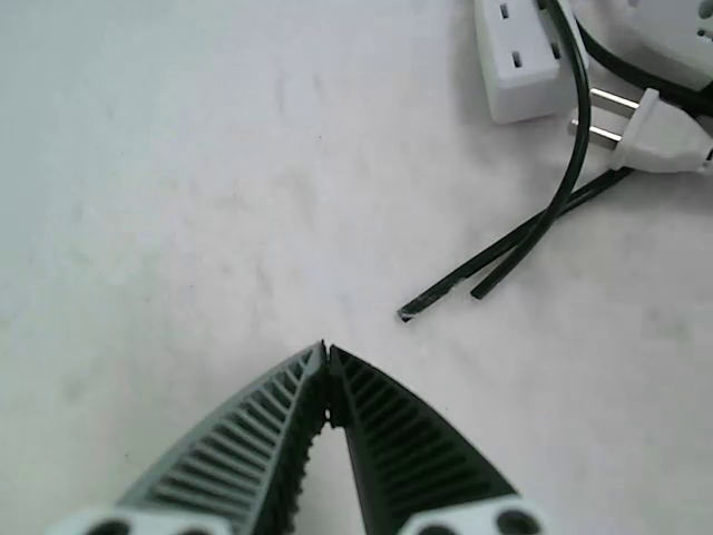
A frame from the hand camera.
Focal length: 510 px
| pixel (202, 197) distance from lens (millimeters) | 173 |
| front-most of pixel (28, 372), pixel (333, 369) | pixel (333, 369) |
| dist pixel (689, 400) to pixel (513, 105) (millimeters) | 90 |
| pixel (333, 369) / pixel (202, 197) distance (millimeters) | 85 |
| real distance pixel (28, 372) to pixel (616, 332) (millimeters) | 182 |
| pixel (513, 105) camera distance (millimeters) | 147 |
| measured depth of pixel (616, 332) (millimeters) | 133 |
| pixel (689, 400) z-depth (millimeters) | 125 |
